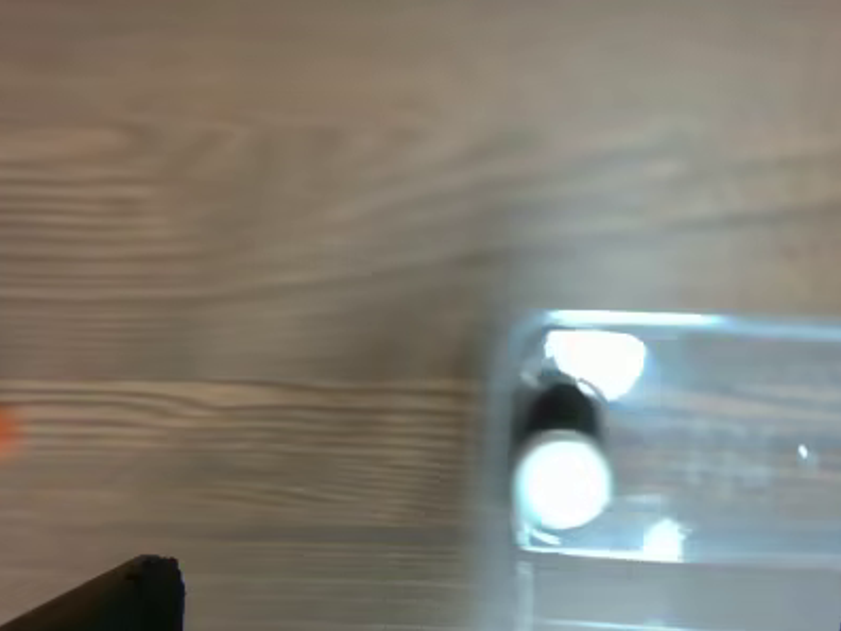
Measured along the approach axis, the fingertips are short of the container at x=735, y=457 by 21.1cm.
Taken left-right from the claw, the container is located 11.1cm right.
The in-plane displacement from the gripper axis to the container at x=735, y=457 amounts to 11.1cm right and 12.4cm down.
